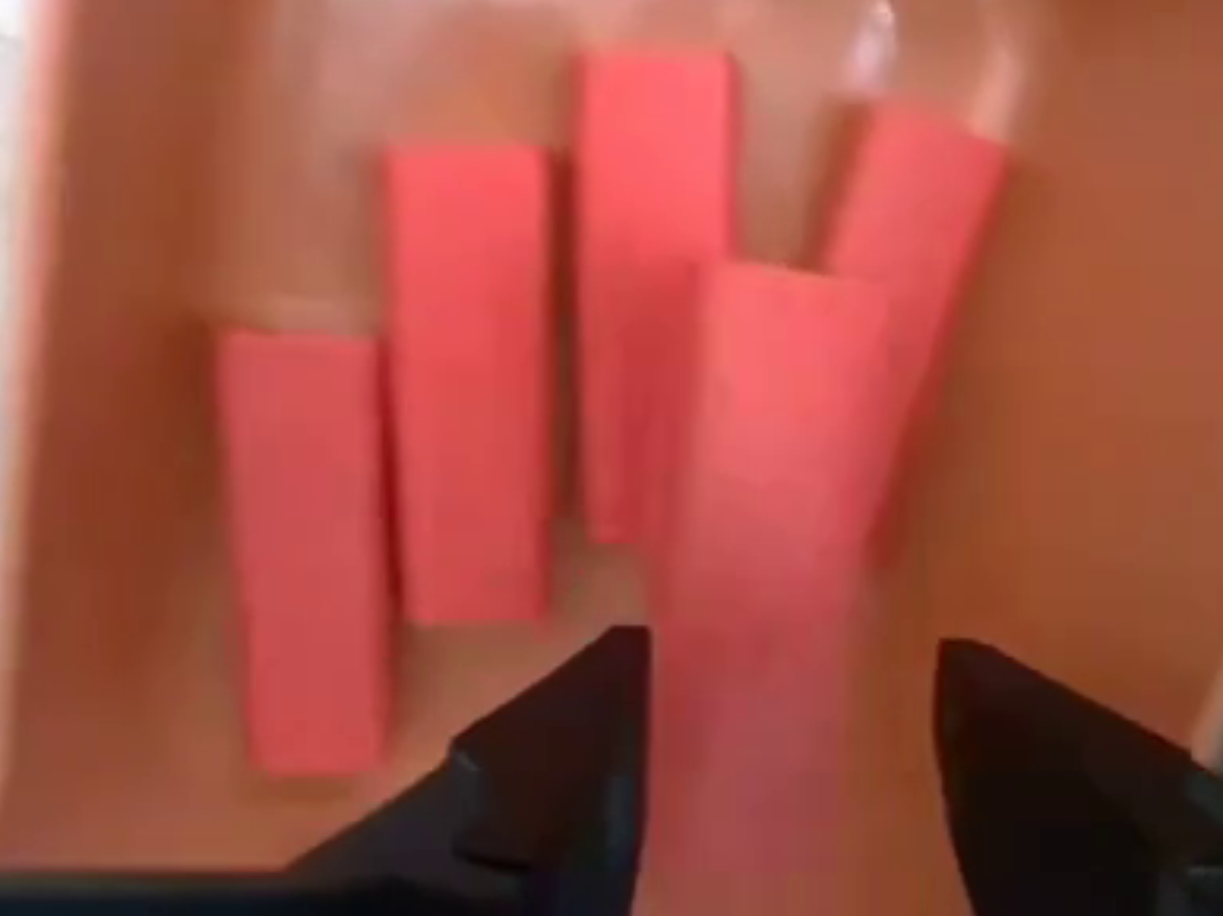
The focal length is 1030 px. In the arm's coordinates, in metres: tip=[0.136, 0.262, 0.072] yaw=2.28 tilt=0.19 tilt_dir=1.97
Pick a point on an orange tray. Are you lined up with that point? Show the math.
Orange tray: pixel (1192, 289)
Where the gripper would land: (674, 424)
Error right in the picture ≈ 0.056 m
Error up in the picture ≈ 0.033 m
Picture right, in the arm's axes = (cos(yaw), sin(yaw)) = (cos(2.28), sin(2.28)) = (-0.651, 0.759)
Picture up, in the arm's axes = (-sin(yaw), cos(yaw)) = (-0.759, -0.651)
Move = error right × picture right + error up × picture up = 0.056 × (-0.651, 0.759) + 0.033 × (-0.759, -0.651) = (-0.062, 0.021) m
Goal = tip + move = (0.136, 0.262) + (-0.062, 0.021) = (0.074, 0.283) m
Length of the move = √((-0.062)² + 0.021²) = 0.065 m
Lined up (within 0.02 m)? 0.065 ≥ 0.02, so no
